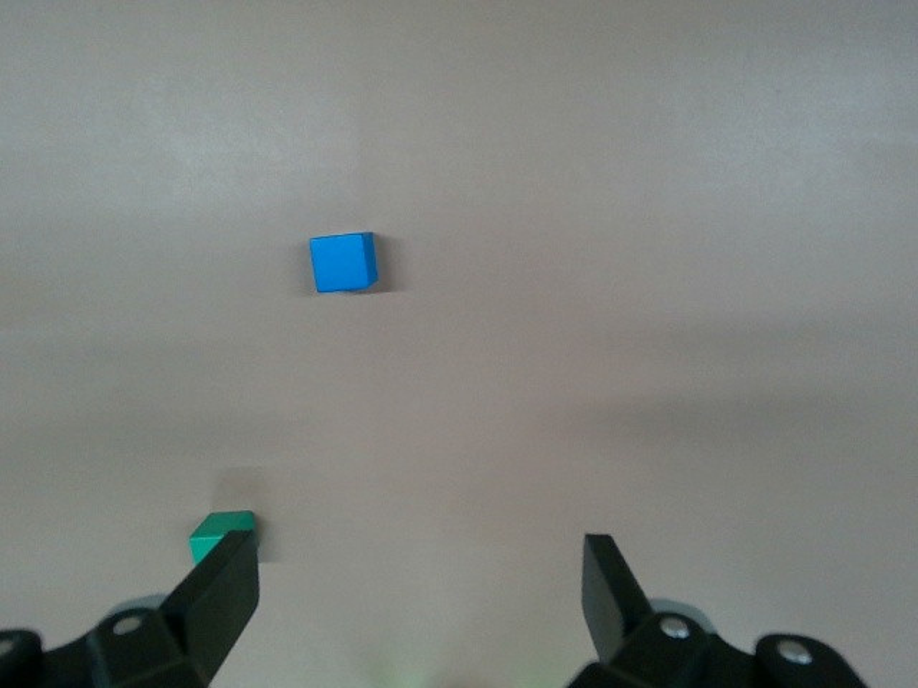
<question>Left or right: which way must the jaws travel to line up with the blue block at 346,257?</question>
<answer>The answer is left.</answer>
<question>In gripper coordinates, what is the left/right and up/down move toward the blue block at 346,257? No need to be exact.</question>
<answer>Move the gripper 9 centimetres to the left and 10 centimetres up.</answer>
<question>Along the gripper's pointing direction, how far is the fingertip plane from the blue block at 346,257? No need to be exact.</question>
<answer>About 35 centimetres, forward only.</answer>
